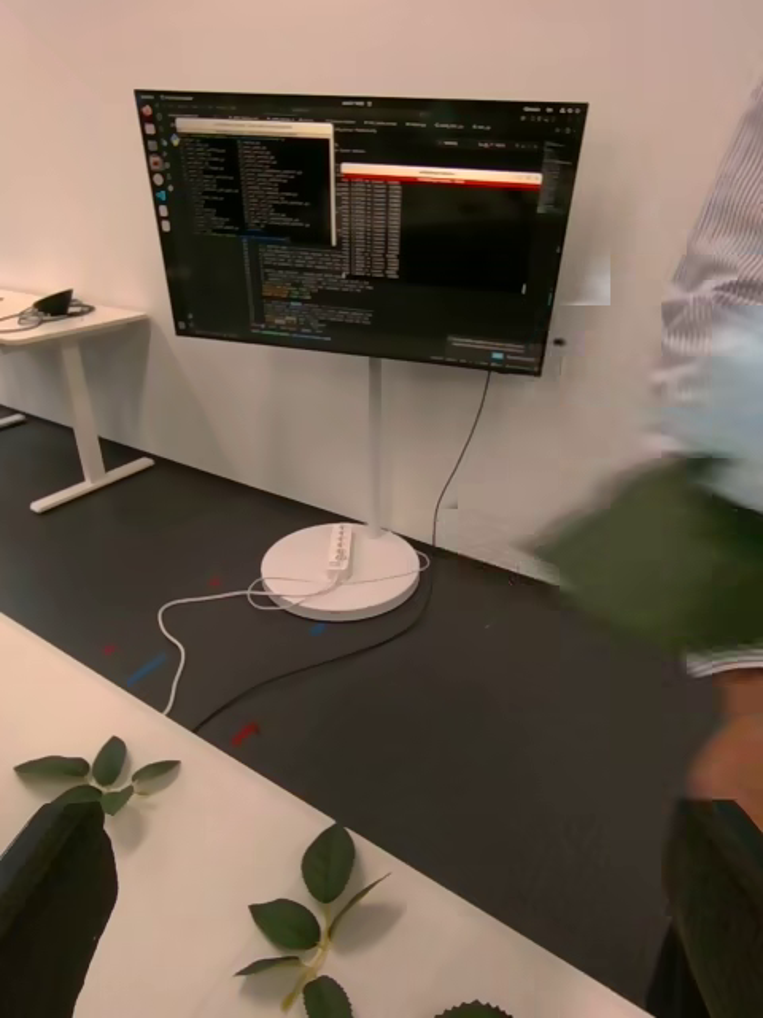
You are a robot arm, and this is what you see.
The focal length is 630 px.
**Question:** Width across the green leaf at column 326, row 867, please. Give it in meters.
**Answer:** 0.048 meters

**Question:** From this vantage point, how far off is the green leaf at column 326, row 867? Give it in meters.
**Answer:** The camera is 0.489 meters from the green leaf at column 326, row 867.

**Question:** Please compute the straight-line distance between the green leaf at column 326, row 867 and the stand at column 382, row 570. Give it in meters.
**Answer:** ~1.634 meters

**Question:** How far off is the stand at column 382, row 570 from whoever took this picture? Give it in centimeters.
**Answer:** Roughly 211.9 centimeters from the viewpoint.

